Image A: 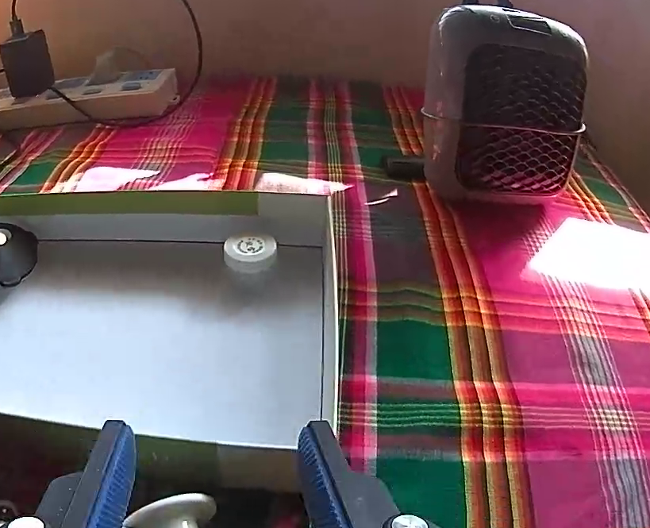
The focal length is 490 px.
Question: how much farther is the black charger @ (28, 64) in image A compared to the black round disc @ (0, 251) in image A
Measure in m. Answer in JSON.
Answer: {"value_m": 0.169}

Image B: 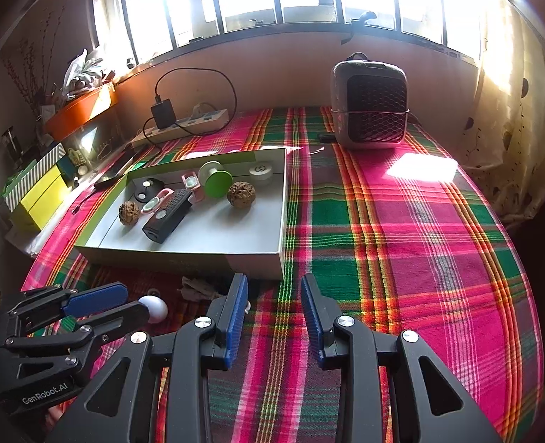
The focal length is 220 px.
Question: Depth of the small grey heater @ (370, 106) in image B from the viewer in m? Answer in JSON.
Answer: {"value_m": 0.237}

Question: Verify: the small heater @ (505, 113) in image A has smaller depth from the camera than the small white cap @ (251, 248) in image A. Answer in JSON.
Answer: {"value": false}

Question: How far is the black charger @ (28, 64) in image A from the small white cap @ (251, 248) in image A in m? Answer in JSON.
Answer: {"value_m": 0.360}

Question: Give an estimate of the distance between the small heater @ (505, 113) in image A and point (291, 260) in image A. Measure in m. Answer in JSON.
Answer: {"value_m": 0.163}

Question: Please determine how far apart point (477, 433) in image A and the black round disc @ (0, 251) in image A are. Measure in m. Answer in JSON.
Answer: {"value_m": 0.264}

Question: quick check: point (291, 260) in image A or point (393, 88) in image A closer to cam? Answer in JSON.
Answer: {"value": "point (291, 260) in image A"}

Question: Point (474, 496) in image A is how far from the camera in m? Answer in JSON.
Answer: {"value_m": 0.172}

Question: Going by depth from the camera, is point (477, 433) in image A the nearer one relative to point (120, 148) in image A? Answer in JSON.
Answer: {"value": true}

